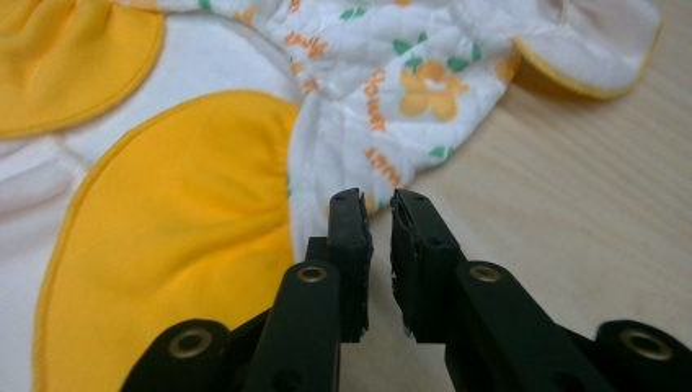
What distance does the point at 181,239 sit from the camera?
0.118m

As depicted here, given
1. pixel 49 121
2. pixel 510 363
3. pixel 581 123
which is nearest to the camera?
pixel 510 363

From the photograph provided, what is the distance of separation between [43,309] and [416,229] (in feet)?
0.383

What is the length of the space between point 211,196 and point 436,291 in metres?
0.088

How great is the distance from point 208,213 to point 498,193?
0.355ft

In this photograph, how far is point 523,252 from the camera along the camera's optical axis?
5.04 inches

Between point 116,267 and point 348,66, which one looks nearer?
point 116,267

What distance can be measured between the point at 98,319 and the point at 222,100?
0.086 meters

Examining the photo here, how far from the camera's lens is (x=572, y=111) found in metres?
0.155

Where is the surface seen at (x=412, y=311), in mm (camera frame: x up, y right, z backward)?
(-24, 14, -74)

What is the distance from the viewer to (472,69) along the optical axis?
15.1 centimetres

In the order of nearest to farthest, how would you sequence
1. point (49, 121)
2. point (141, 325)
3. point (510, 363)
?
point (510, 363), point (141, 325), point (49, 121)

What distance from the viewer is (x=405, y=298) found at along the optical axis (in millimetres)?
78

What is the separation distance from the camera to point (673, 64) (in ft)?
0.559

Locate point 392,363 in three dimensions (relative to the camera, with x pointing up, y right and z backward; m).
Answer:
(-0.053, 0.015, -0.111)

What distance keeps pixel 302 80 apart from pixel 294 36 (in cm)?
2.9

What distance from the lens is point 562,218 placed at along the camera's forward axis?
13.4cm

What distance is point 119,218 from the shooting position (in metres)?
0.121

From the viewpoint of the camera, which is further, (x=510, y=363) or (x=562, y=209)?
(x=562, y=209)

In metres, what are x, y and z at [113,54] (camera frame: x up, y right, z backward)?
(0.058, -0.095, -0.145)

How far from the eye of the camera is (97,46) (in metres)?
0.146

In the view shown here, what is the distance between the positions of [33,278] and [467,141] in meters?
0.162

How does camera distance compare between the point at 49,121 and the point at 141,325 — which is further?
the point at 49,121
